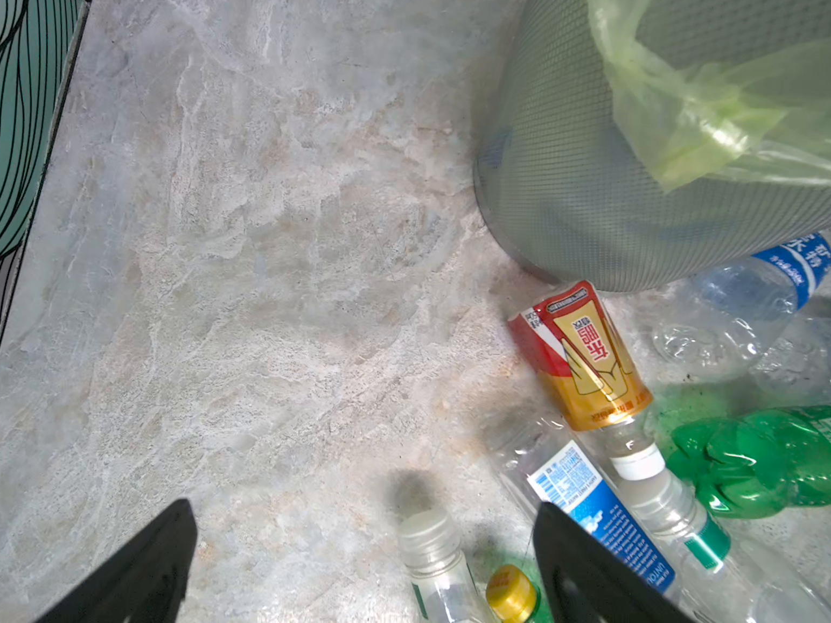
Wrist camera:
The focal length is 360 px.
Does the TCP fall short of the green bottle seen at 764,462 after 5 centimetres along its heading? Yes or no? -> Yes
Distance of the blue-capped bottle seen at 732,307 from the lens, in cm? Just the number. -> 26.6
Should you shift left or right to be lined up with the green bottle seen at 764,462? -> right
